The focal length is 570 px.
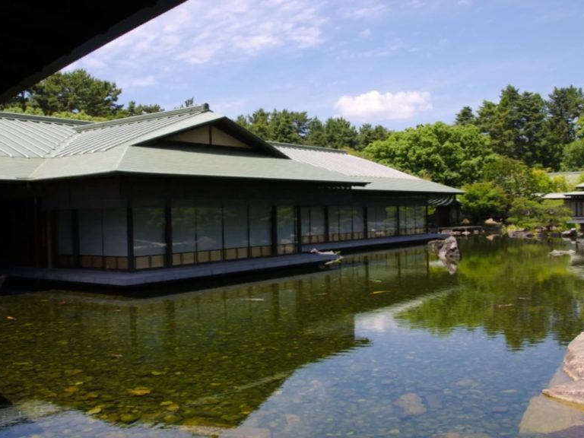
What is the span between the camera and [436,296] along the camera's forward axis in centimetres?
1668

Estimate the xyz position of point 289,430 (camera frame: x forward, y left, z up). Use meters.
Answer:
(6.90, 0.03, -2.56)

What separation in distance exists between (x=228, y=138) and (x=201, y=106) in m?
1.80

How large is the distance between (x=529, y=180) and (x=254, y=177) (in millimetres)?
33169

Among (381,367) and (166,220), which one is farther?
(166,220)

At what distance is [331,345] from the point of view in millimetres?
11020

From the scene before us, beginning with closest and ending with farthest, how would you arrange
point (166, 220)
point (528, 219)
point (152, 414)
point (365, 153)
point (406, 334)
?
point (152, 414)
point (406, 334)
point (166, 220)
point (528, 219)
point (365, 153)

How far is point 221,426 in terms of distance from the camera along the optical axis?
7.03m

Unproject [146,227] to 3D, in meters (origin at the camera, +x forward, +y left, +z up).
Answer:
(20.40, 5.18, -0.31)

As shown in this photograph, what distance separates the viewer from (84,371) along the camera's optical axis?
31.3 feet

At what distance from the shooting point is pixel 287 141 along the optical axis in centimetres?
7683

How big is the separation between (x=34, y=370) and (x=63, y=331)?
3.16 meters

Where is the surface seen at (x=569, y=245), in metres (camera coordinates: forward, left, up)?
(34.57, -16.93, -1.65)

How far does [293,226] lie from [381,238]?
39.9ft

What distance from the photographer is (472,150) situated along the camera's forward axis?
55.4 metres

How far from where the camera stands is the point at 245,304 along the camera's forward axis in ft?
52.0

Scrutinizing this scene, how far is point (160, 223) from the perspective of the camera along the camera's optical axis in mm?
20862

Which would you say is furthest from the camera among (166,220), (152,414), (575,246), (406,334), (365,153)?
(365,153)

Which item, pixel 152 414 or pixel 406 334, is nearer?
pixel 152 414

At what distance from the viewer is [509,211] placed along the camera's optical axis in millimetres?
50786

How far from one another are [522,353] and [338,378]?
3.55 metres

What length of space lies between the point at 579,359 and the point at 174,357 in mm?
6788

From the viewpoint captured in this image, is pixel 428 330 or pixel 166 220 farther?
pixel 166 220
